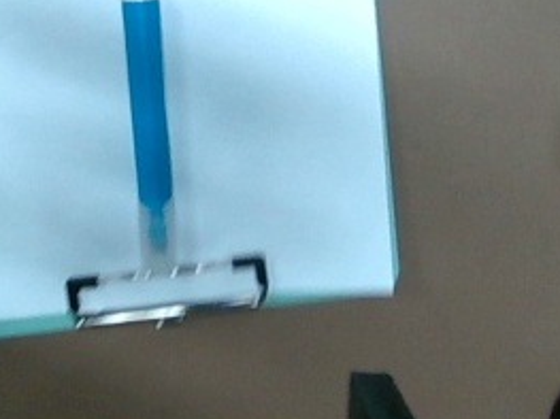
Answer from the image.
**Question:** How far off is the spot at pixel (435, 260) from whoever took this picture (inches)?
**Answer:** The depth is 16.2in.

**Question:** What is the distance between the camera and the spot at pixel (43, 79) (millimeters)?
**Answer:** Around 357mm.

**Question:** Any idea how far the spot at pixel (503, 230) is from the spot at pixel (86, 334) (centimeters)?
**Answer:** Somewhere around 20.5cm.

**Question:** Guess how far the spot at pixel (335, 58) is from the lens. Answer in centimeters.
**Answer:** 36.9cm or so.

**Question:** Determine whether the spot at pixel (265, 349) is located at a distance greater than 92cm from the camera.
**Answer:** no

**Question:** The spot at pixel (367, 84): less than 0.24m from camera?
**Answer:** no

